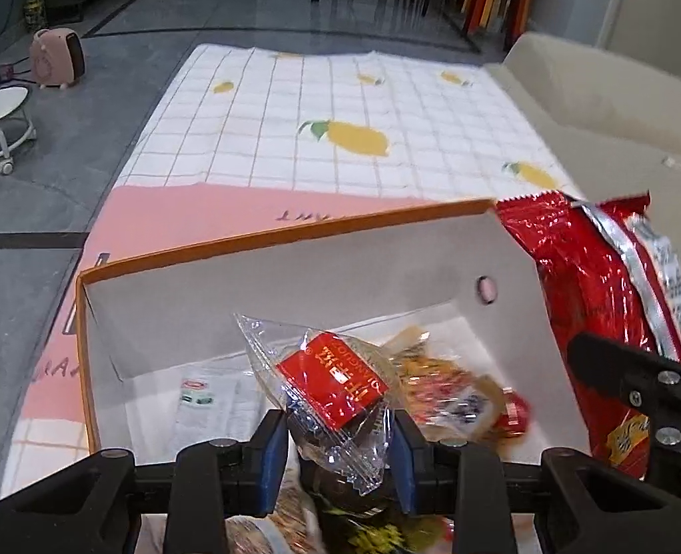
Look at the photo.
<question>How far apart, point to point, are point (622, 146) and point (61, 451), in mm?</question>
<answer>934mm.</answer>
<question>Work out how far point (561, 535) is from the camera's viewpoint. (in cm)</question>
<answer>7.3cm.</answer>
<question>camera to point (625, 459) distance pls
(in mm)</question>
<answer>154mm.</answer>
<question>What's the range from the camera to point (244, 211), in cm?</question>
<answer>50.6cm.</answer>
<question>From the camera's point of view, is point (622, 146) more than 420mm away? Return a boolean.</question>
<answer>True</answer>
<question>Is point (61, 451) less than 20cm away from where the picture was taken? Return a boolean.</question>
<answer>False</answer>
